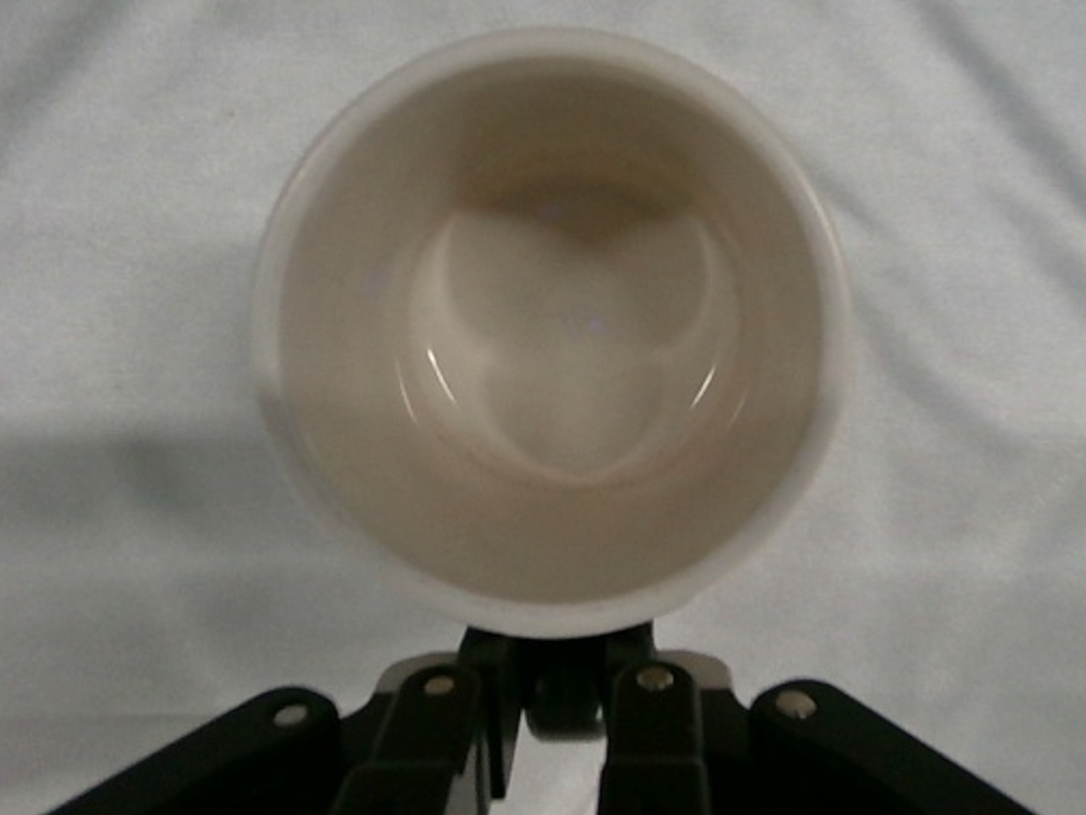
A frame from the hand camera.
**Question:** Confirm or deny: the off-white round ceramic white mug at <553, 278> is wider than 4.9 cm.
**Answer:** Yes

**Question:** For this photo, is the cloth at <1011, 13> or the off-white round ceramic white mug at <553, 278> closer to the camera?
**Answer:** The off-white round ceramic white mug

